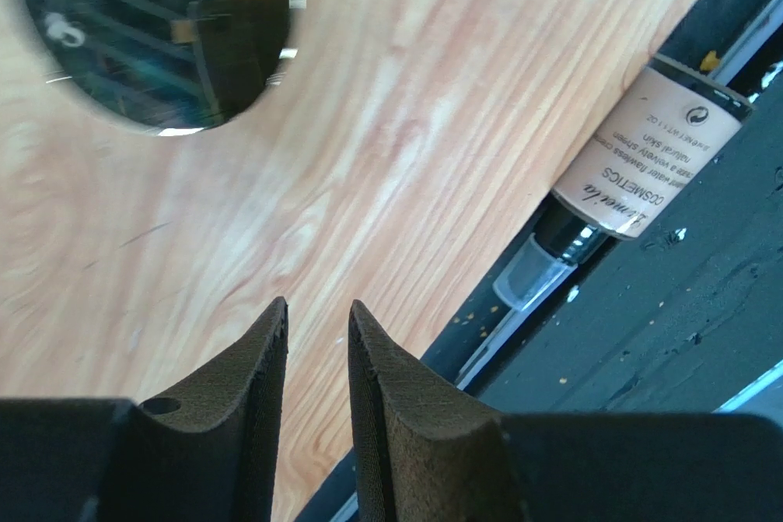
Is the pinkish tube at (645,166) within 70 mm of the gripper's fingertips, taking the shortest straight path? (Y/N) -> N
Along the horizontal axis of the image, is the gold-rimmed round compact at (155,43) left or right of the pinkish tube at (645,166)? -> Left
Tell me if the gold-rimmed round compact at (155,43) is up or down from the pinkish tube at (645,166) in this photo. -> Up
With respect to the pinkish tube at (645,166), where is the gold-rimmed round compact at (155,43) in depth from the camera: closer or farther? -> Closer
